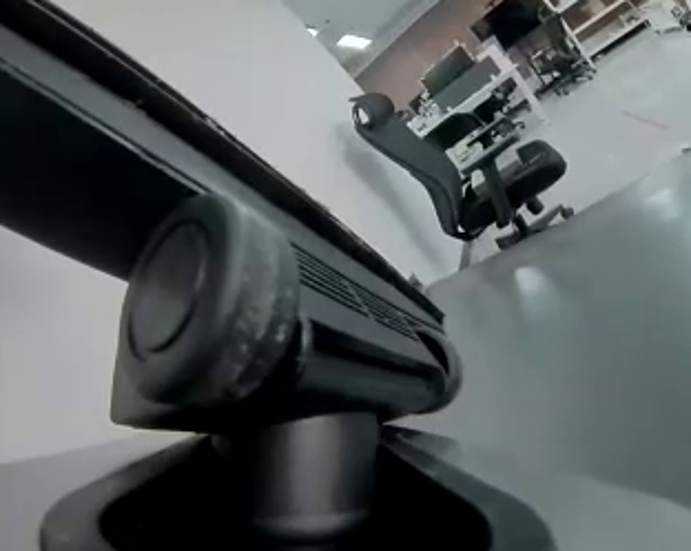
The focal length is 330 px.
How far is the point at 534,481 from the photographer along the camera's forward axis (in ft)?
1.693

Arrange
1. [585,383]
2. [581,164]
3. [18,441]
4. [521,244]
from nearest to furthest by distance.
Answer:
[18,441] < [585,383] < [521,244] < [581,164]

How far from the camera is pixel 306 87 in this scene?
59.71 inches

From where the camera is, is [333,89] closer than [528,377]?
No

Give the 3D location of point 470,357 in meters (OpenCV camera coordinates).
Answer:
(0.354, 0.230, 0.918)

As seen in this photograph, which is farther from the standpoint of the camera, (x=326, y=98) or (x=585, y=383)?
(x=326, y=98)

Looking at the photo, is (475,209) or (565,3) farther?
(565,3)

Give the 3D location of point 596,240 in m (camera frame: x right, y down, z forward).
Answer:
(0.752, -0.099, 0.891)

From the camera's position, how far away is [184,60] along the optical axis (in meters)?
0.961

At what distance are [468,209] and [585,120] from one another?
2343mm

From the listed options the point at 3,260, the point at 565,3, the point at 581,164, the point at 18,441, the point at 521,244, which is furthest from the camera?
the point at 565,3

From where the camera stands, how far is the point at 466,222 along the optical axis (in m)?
1.365

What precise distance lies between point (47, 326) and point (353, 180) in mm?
1217

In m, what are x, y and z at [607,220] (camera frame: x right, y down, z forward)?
(0.821, -0.164, 0.913)

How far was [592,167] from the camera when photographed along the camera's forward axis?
187.3 centimetres

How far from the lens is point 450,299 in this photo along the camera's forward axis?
1235 millimetres

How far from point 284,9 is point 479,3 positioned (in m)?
4.697

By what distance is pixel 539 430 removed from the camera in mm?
597

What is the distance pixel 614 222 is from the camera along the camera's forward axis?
88.6cm

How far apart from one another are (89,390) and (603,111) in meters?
3.742

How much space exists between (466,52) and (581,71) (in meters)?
2.127

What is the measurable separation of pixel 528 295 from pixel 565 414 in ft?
1.430

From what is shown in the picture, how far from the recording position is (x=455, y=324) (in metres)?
1.107
